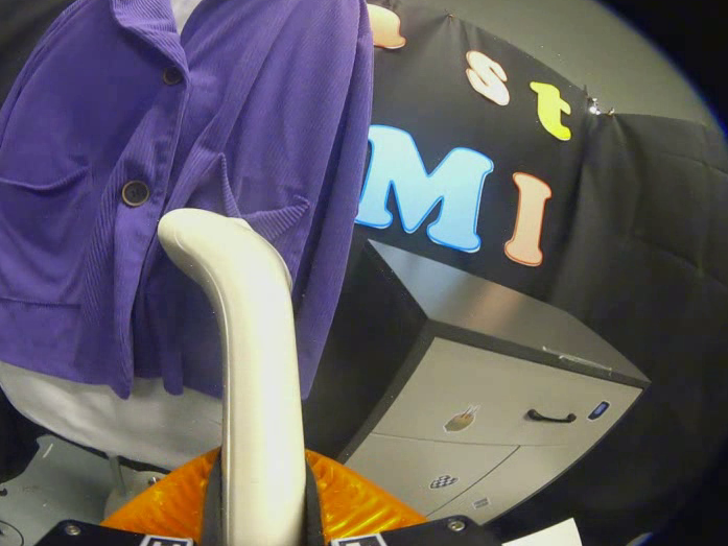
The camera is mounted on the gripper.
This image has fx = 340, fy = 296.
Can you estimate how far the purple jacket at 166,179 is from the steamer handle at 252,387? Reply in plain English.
Approximately 19.1 cm.
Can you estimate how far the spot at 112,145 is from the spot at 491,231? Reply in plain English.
Approximately 90.1 cm.
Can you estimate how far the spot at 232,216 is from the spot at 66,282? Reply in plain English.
Approximately 16.2 cm.
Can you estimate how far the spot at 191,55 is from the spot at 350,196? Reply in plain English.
Approximately 20.4 cm.
